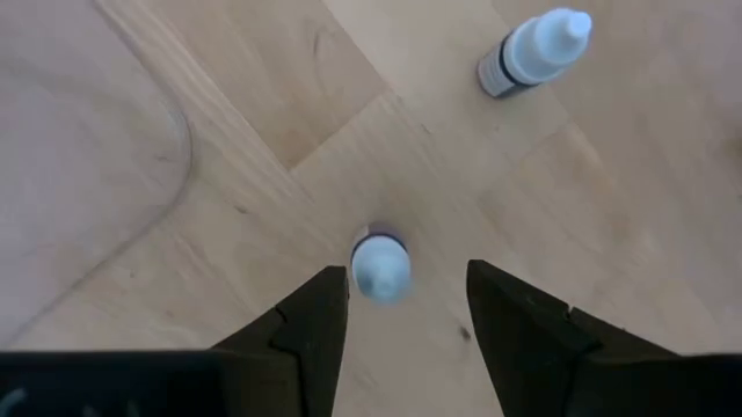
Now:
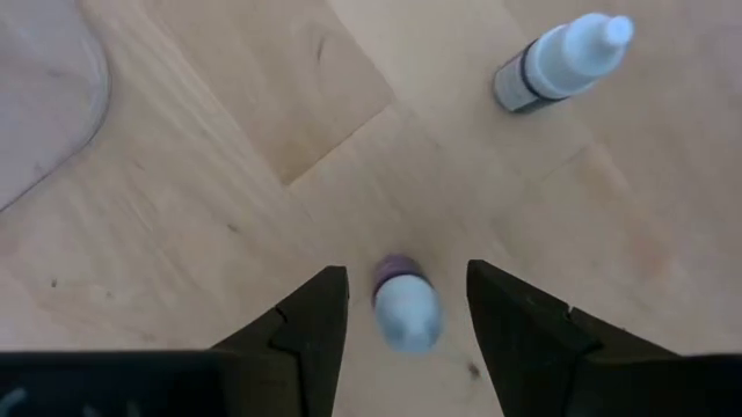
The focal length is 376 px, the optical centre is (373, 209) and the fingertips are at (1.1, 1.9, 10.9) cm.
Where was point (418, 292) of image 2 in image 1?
[392, 250]
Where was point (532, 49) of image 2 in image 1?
[508, 42]
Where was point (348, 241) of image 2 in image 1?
[347, 219]
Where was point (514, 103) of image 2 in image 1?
[496, 89]
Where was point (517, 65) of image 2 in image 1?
[496, 55]
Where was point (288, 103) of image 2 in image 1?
[286, 94]
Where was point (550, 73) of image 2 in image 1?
[524, 63]
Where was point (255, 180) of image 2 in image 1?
[261, 166]
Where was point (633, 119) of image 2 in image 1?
[605, 101]
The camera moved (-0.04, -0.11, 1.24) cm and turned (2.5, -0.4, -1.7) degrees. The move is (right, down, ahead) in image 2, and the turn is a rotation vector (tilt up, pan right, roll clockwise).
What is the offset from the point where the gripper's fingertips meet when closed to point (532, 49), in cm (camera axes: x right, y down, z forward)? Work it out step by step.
In image 1: (508, 42)
Lens distortion: small
Without the rotation = (508, 42) rotated by (-2.5, 0.4, 1.7) degrees = (513, 65)
Disparity in x = 513 - 532 = -19 px
Pixels from centre = 513 - 373 = 140 px
Depth = (focal length · move right - pixels from centre · move ahead) / disparity = (376 · (-0.04) - 140 · 1.24) / (-19) = (-15.04 - 173.6) / (-19) = -188.64 / (-19) = 9.9 cm
Right of the camera = (x - centre x) · depth / focal length = (532 - 373) · 9.9 / 376 = 4.2 cm
Down from the camera = (y - centre y) · depth / focal length = (49 - 209) · 9.9 / 376 = -4.2 cm
From the fingertips = (right, down, depth) - fingertips = (4.2, -4.2, 9.9) - (1.1, 1.9, 10.9) = (3.1, -6.1, -1.0) cm
Between the fingers? no
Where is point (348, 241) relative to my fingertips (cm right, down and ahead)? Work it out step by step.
In image 1: (347, 219)
Lens distortion: small
Without the rotation = (347, 219) rotated by (-2.5, 0.4, 1.7) degrees = (349, 235)
Disparity in y = 235 - 241 = -6 px, too small to triangulate
Depth ≈ 12.8 cm
Right of the camera = (x - centre x) · depth / focal length = (348 - 373) · 12.8 / 376 = -0.9 cm
Down from the camera = (y - centre y) · depth / focal length = (241 - 209) · 12.8 / 376 = 1.1 cm
From the fingertips = (right, down, depth) - fingertips = (-0.9, 1.1, 12.8) - (1.1, 1.9, 10.9) = (-2.0, -0.8, 1.9) cm
Between the fingers? no
